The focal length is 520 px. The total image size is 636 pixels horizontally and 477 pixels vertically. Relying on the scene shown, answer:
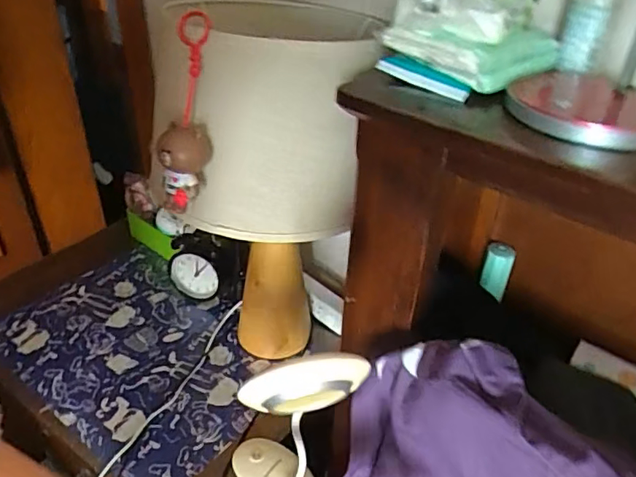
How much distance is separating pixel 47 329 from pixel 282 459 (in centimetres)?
43.8

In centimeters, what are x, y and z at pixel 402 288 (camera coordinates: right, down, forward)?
(8.7, 5.1, 53.5)

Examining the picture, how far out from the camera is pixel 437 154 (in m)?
0.432

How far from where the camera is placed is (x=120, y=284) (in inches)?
36.63

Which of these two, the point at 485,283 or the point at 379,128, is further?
the point at 485,283

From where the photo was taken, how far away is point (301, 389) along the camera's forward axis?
12.25 inches

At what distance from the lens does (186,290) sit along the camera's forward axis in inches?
35.42

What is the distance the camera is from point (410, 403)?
48.1 cm

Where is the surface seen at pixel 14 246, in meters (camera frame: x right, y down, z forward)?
(-0.918, 0.025, 1.623)

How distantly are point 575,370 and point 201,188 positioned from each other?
46.9 cm

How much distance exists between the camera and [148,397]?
74.4 cm

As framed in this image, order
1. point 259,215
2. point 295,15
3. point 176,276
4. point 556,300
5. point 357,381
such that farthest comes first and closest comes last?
point 176,276 → point 295,15 → point 556,300 → point 259,215 → point 357,381

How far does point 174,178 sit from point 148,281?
18.02 inches

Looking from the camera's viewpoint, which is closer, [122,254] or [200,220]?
[200,220]

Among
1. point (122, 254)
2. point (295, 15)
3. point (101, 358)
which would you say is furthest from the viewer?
point (122, 254)

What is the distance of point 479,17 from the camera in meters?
0.413

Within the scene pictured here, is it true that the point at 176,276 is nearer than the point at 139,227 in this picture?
Yes

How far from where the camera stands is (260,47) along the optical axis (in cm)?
49.6

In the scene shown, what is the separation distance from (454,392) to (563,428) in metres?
0.093

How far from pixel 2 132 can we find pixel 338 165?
146.1 centimetres

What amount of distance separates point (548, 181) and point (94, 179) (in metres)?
1.948

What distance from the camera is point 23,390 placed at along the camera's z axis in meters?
0.741

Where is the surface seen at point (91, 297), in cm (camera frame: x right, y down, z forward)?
(-38.2, 9.9, 90.1)
